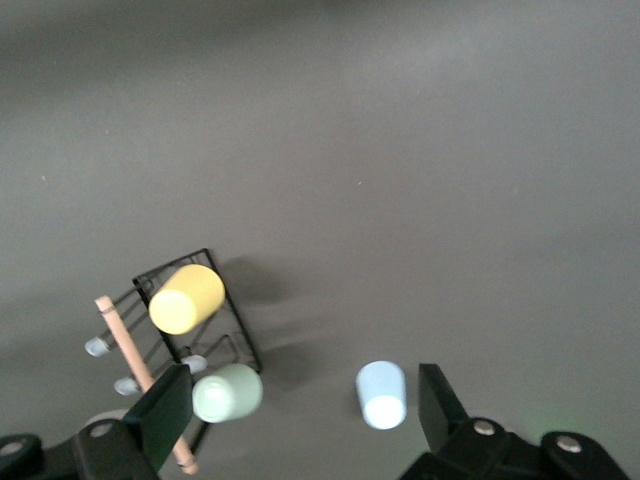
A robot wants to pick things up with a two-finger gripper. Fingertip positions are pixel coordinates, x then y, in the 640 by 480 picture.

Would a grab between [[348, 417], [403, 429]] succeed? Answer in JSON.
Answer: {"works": false, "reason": "slips"}

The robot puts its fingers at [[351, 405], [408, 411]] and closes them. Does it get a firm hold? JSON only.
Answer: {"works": true}

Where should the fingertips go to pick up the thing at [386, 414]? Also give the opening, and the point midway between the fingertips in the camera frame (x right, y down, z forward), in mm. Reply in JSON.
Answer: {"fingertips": [[355, 402], [409, 394]], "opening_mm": 83, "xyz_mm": [92, 240, 591]}

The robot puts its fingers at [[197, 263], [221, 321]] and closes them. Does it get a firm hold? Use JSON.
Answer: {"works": false, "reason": "slips"}

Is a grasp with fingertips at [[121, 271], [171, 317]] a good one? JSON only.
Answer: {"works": false, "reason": "finger_hits_object"}

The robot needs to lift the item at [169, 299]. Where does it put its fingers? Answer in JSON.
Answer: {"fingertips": [[158, 280], [208, 324]]}

